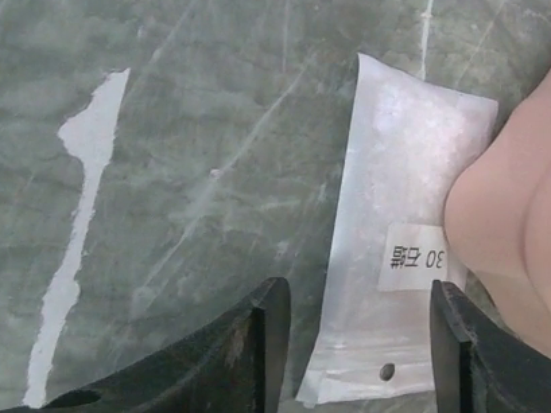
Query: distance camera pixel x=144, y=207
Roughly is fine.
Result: 14 cm
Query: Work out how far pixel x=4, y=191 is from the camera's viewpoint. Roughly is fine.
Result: 13 cm
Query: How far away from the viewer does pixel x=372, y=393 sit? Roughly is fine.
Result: 17 cm
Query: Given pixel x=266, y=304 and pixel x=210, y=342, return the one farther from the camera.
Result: pixel x=266, y=304
